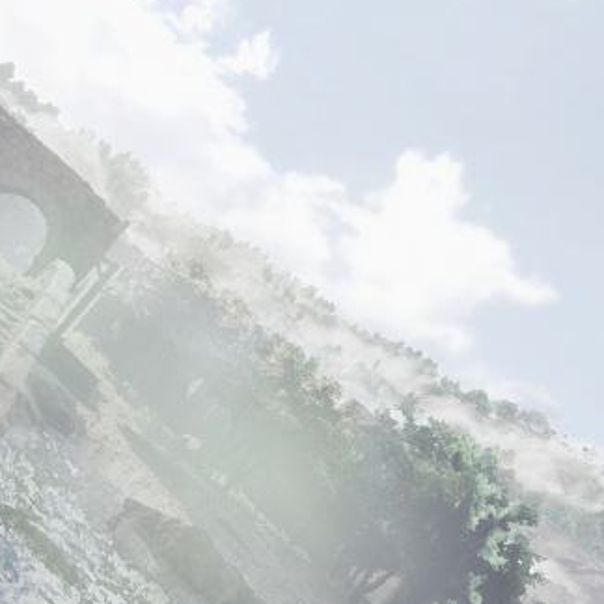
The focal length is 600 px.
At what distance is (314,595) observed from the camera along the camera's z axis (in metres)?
30.8

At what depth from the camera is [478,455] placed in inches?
1507

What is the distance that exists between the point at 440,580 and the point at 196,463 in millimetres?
14792

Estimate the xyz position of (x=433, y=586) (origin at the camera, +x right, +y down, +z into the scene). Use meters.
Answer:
(6.67, 15.45, 35.54)

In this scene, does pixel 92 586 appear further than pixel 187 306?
No

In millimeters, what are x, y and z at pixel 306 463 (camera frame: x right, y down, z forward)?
(-106, 7802, 30193)

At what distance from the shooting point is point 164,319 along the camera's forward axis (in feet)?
110

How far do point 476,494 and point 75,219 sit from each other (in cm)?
2660

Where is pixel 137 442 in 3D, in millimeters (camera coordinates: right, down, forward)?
(-7185, 5961, 24872)

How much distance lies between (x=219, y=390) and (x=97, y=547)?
749 inches

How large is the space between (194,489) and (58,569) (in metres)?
14.1

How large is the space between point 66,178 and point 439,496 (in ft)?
89.2

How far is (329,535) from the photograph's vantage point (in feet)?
171

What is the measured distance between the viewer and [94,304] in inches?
1555

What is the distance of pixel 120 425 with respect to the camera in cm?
2474

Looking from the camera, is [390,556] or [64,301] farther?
[390,556]

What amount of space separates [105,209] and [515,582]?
101 ft

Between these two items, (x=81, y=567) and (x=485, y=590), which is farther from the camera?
(x=485, y=590)

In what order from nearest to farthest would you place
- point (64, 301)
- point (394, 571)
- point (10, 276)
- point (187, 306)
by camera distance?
1. point (64, 301)
2. point (10, 276)
3. point (187, 306)
4. point (394, 571)

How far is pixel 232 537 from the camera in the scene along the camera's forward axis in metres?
26.6

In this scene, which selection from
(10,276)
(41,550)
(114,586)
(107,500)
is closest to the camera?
(10,276)

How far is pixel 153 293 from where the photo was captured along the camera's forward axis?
110ft

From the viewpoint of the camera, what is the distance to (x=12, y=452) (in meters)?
14.6
